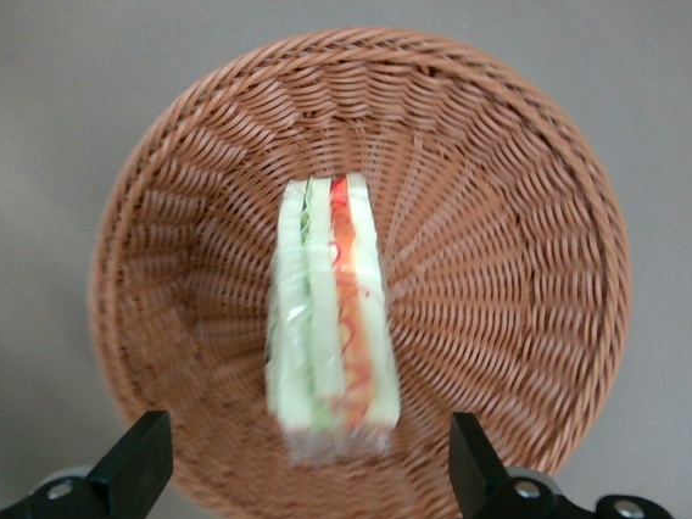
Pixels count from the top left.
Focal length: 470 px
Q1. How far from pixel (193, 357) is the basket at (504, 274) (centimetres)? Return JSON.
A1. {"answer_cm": 20.3}

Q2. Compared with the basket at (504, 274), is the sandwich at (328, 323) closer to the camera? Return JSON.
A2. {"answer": true}

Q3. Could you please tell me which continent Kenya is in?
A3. Kenya is in Africa.

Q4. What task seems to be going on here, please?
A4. Picking or placing a wrapped sandwich

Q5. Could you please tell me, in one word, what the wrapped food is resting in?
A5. Basket

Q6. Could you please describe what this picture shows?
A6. A plastic-wrapped sandwich with green and reddish-orange fillings lies in a round brown woven basket on a plain grey surface, with two black gripper fingers at the bottom edge.

